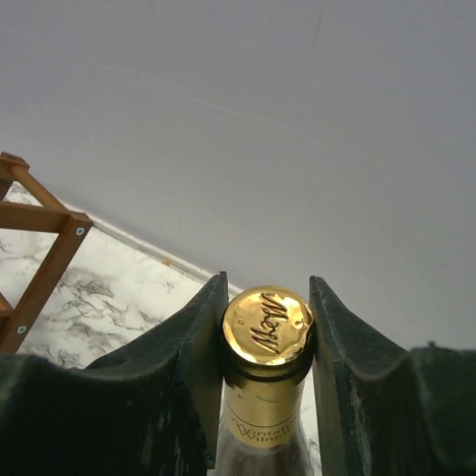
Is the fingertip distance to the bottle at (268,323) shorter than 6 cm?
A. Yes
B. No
A
